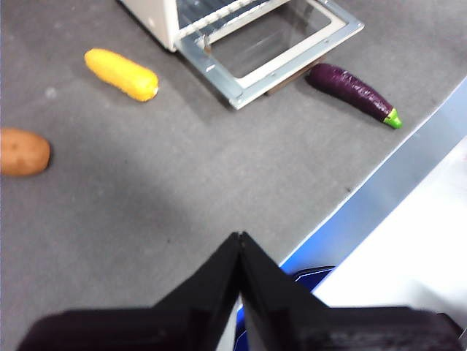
[request] How far is the yellow corn cob from me, looking through this camera?
[reply] 50.3 centimetres
[request] Confirm or deny: the yellow corn cob is wider than 2 centimetres. (Y/N)
[reply] Y
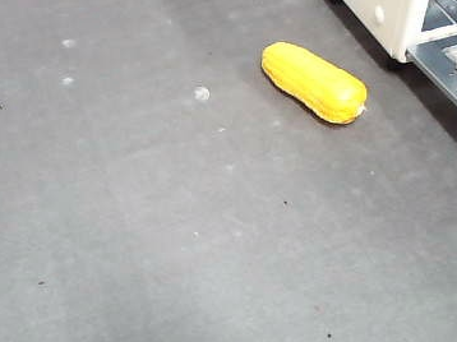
[request] How far is the yellow corn cob from me, looking through this camera?
[reply] 53.5 centimetres
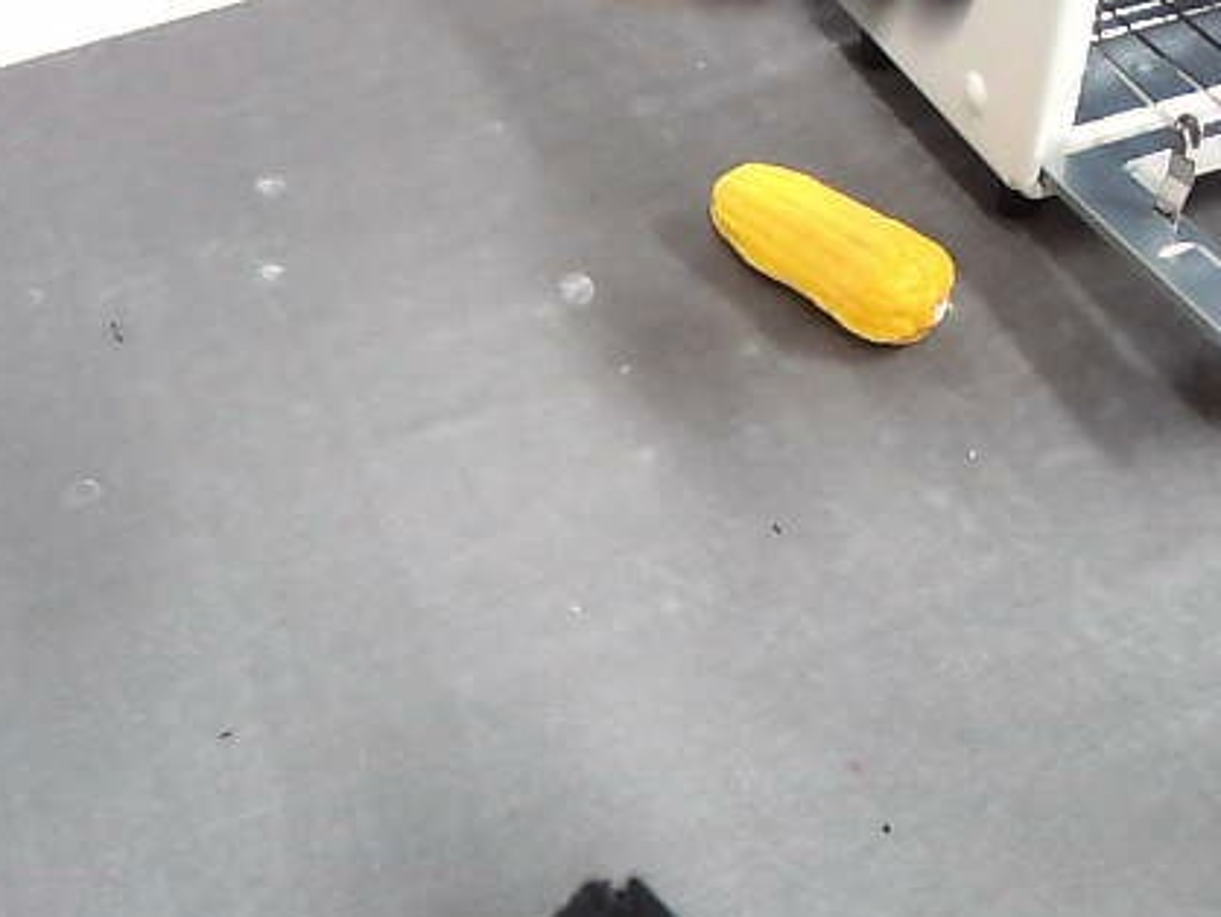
[request] How far is the yellow corn cob from me, looking through this camera?
[reply] 53.7 centimetres
